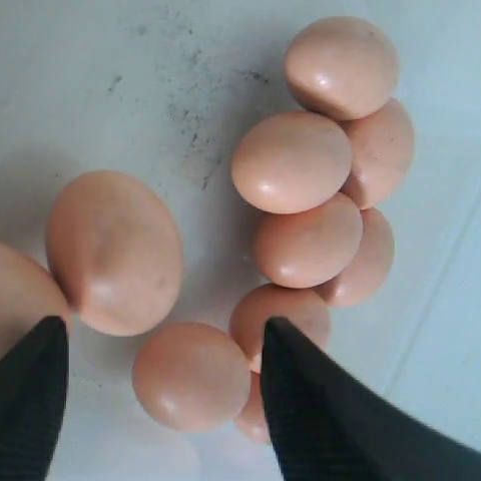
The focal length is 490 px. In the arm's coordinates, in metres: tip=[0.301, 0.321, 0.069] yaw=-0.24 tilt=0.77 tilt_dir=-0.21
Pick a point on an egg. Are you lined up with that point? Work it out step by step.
Egg: at (190, 376)
Going straight down, the gripper lands at: (72, 290)
Error right in the image: about 0.045 m
Error up in the image: about -0.048 m
Image right, in the arm's axes = (cos(yaw), sin(yaw)) = (cos(-0.24), sin(-0.24)) = (0.971, -0.238)
Image up, in the arm's axes = (-sin(yaw), cos(yaw)) = (0.238, 0.971)
Move = error right * image right + error up * image up = 0.045 * (0.971, -0.238) + (-0.048) * (0.238, 0.971) = (0.032, -0.057) m
New position = tip + move = (0.301, 0.321) + (0.032, -0.057) = (0.333, 0.264) m
Distance to move = sqrt(0.032^2 + (-0.057)^2) = 0.065 m
Lined up (within 0.02 m)? 0.065 >= 0.02, so no
